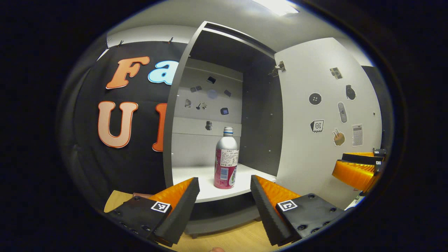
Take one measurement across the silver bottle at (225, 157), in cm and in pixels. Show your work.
Real size ≈ 6.1 cm
Opposite edges: (215, 157), (238, 158)
Size in pixels = √((238 - 215)² + (158 - 157)²) = 23 px
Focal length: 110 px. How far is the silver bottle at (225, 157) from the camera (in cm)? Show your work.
Depth = focal length × real size / size in pixels = 110 × 6.1 / 23 = 29.2 cm
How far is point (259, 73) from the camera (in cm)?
49.7
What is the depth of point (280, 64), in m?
0.357
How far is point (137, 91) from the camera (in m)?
0.497
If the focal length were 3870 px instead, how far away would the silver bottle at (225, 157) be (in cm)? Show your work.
Depth = focal length × real size / size in pixels = 3870 × 6.1 / 23 = 1026.4 cm
